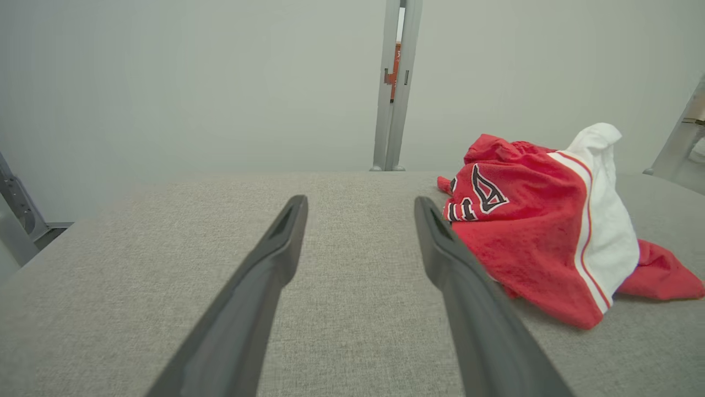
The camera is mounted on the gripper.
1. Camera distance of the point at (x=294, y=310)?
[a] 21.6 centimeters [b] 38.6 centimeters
a
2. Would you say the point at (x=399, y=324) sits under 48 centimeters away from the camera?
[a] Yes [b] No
a
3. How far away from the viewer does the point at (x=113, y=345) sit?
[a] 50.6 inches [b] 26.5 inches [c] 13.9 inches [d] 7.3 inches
d
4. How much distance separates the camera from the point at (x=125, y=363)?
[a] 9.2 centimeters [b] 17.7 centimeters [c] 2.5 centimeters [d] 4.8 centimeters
b
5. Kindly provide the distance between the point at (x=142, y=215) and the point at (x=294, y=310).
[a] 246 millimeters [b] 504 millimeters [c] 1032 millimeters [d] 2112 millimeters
a
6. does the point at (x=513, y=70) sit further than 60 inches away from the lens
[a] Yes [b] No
b
